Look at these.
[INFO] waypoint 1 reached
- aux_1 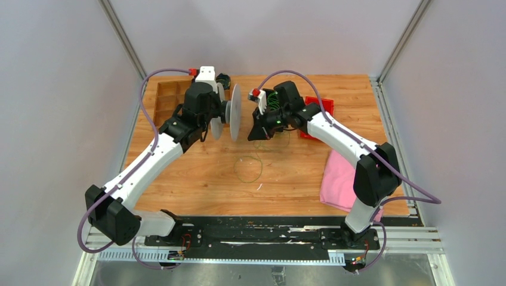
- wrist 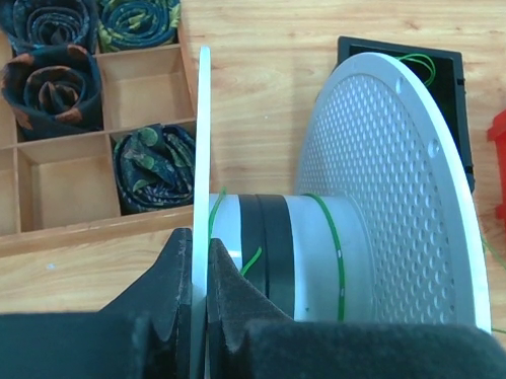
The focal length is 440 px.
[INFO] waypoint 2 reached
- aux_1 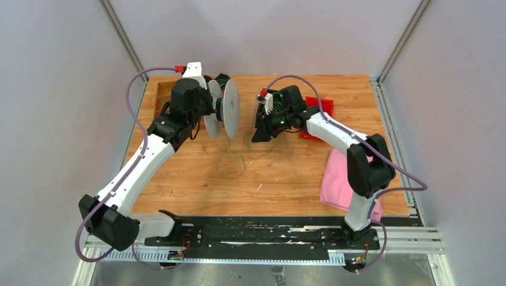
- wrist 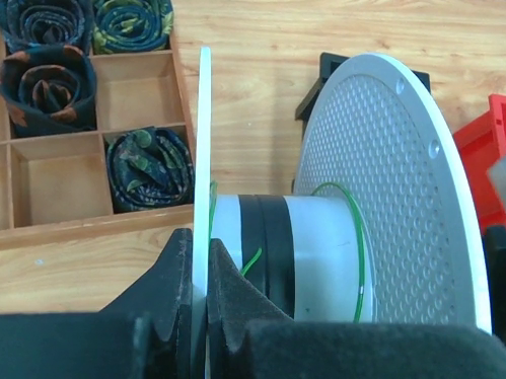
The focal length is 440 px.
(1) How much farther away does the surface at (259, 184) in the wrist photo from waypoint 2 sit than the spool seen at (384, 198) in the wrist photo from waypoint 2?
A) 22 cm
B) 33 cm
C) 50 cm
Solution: B) 33 cm
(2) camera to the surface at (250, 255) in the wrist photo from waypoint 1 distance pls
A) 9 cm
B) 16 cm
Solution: B) 16 cm
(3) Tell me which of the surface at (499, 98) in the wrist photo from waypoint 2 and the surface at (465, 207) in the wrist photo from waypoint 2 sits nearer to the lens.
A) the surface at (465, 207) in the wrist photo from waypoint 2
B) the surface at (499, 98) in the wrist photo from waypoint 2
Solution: A) the surface at (465, 207) in the wrist photo from waypoint 2
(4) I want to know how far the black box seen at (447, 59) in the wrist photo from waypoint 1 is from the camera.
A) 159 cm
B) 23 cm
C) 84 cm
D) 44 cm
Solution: D) 44 cm
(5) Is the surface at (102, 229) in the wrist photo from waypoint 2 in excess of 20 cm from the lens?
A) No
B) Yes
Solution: B) Yes
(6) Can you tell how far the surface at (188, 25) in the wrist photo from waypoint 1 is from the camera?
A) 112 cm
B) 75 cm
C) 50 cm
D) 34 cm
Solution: C) 50 cm
